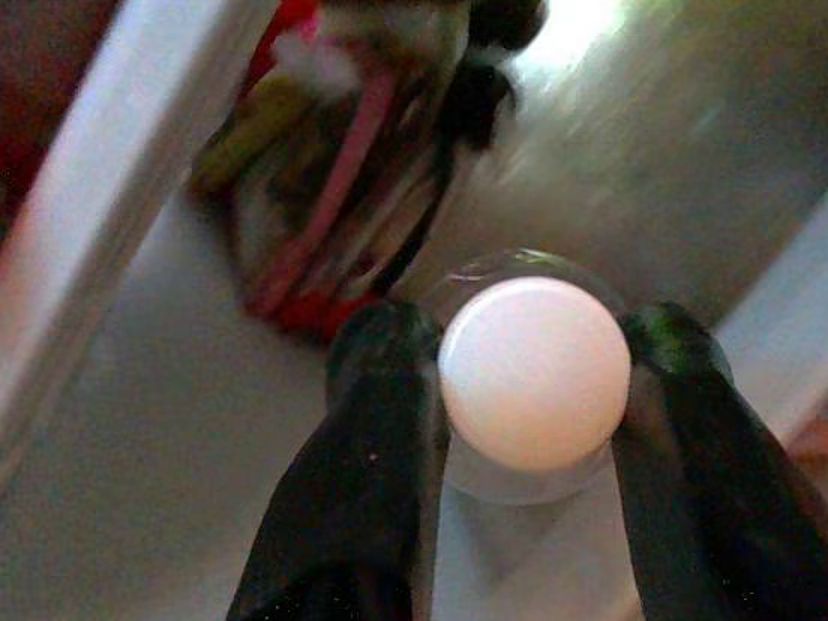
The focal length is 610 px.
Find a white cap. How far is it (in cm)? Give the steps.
Pixel: (534, 356)
Edges: (534, 278), (534, 470)
Size in pixels = 470 − 278 = 192 px
Actual size ≈ 2.6 cm
Distance from the camera = focal length × actual size / size in pixels = 610 × 2.6 / 192 = 8.3 cm
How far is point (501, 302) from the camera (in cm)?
8.5
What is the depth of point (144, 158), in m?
0.09
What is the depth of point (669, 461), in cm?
6.7
